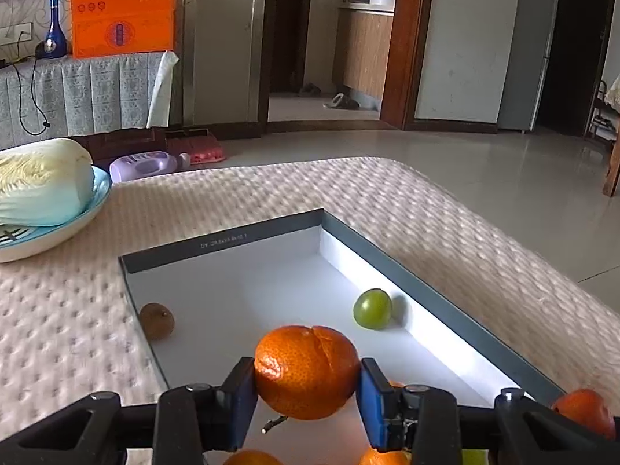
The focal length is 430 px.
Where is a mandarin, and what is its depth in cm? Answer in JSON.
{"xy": [307, 370], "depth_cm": 13.4}
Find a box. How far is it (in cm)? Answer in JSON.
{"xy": [121, 2], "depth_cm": 126.5}
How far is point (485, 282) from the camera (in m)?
0.363
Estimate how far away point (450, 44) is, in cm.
240.4
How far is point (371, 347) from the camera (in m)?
0.283
